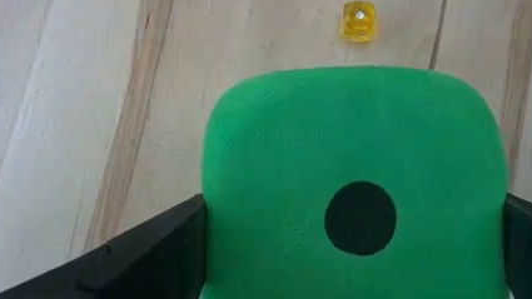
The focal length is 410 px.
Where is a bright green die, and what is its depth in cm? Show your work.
Location: (354, 165)
Edge pixels: (208, 213), (501, 213)
Apparent size = 501 - 208 = 293 px
Physical size ≈ 7.2 cm
Distance from the camera = focal length · physical size / apparent size = 410 · 7.2 / 293 = 10.1 cm
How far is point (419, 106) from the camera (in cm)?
9.9
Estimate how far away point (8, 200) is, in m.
0.172
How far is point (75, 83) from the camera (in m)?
0.178
